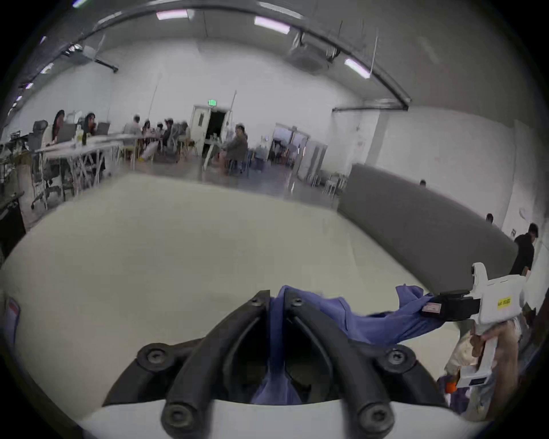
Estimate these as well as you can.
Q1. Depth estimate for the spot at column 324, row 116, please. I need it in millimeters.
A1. 6521

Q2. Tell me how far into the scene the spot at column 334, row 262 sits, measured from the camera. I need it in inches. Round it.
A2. 26

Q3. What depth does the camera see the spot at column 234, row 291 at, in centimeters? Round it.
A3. 41

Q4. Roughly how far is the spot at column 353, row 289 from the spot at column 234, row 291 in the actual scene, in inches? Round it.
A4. 17

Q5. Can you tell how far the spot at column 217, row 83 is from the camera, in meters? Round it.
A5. 4.73

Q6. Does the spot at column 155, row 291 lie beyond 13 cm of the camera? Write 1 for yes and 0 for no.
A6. 1

